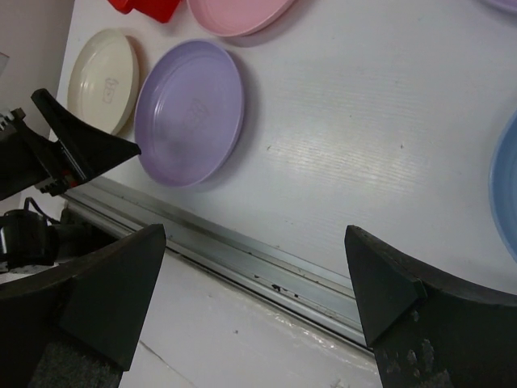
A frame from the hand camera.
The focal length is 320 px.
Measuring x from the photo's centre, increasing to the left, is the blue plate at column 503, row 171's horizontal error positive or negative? negative
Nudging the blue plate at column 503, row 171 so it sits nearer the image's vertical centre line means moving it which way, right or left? left
